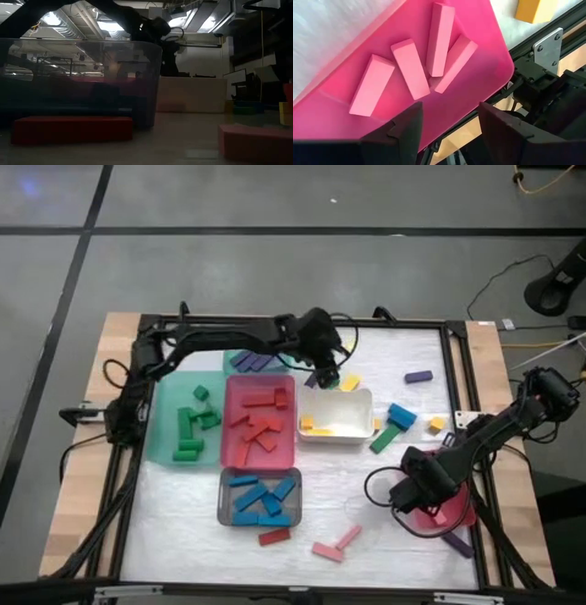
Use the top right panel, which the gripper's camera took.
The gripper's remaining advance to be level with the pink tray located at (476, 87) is 73 millimeters.
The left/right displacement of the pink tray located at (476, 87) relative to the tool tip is 35 millimeters right.
